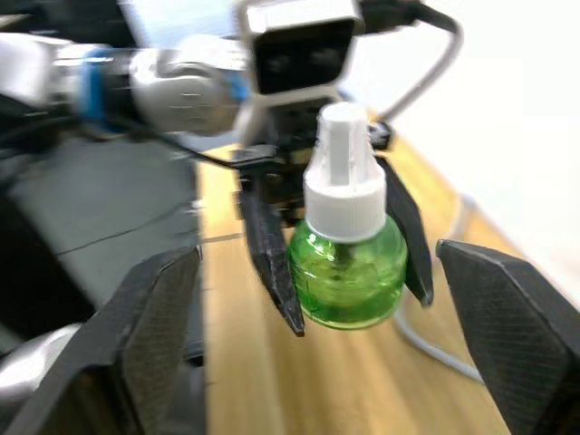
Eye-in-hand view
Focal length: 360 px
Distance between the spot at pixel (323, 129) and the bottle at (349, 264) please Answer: About 0.042 m, straight-line.
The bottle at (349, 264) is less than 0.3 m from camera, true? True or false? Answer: true
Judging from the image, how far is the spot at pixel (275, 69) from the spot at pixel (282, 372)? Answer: Estimated: 0.221 m.
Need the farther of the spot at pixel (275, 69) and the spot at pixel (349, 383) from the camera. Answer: The spot at pixel (349, 383).
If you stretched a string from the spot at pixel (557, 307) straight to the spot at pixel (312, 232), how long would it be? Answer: Just about 0.065 m.
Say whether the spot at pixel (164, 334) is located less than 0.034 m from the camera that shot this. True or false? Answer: false
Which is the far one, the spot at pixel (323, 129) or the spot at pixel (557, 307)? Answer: The spot at pixel (323, 129), by depth.
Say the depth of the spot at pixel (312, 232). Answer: 0.112 m from the camera.
